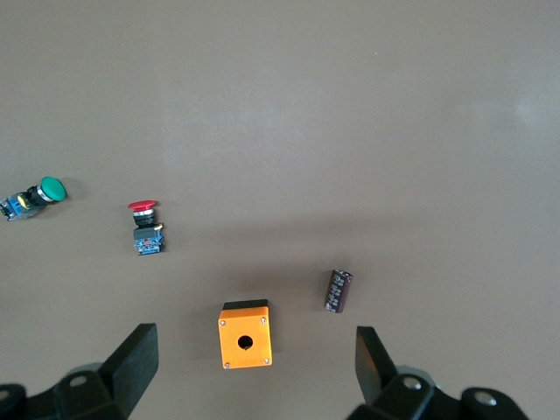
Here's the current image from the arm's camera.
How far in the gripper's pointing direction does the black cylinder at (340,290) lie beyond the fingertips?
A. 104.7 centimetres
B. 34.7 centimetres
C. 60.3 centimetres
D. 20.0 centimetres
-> B
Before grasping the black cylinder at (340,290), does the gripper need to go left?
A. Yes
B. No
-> B
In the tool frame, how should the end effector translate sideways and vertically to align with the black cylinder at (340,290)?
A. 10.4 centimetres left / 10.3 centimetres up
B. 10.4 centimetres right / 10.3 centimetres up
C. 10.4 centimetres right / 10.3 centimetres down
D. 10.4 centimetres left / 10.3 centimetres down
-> C
